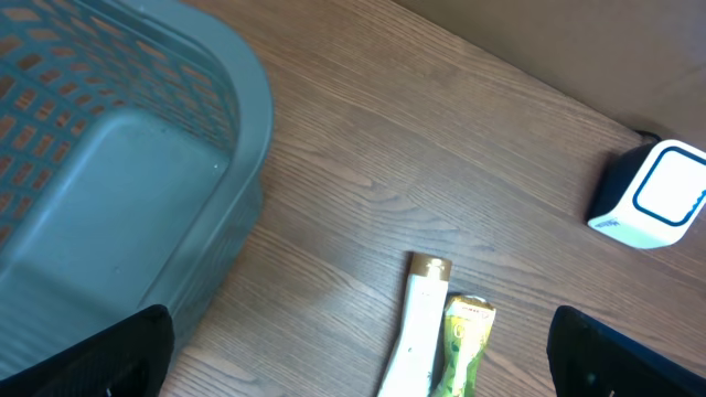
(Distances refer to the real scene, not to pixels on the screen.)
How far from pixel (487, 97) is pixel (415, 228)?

about 21.6 centimetres

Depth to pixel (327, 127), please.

about 48.4 centimetres

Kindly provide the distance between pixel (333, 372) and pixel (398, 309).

about 11.0 centimetres

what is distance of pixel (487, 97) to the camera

about 50.7 centimetres

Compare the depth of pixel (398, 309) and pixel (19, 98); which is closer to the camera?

pixel (19, 98)

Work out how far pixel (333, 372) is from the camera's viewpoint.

about 43.7 centimetres

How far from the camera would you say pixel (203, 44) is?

about 20.1 centimetres

